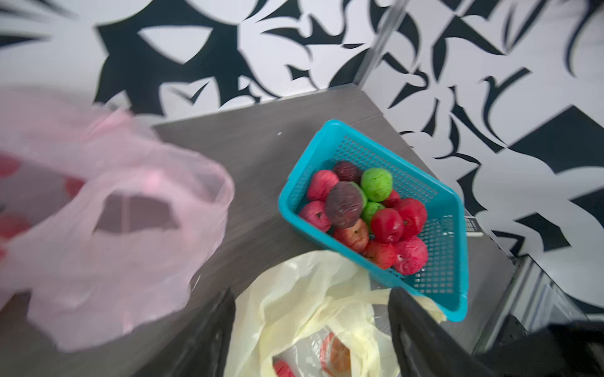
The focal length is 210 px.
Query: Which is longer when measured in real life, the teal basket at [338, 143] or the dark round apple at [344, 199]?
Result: the teal basket
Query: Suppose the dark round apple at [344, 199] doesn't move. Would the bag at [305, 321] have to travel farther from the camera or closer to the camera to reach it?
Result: farther
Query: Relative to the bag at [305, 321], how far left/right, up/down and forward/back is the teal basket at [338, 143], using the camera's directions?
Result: 79 millimetres to the right, 238 millimetres up and 258 millimetres forward
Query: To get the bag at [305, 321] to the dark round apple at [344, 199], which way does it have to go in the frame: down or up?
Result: up
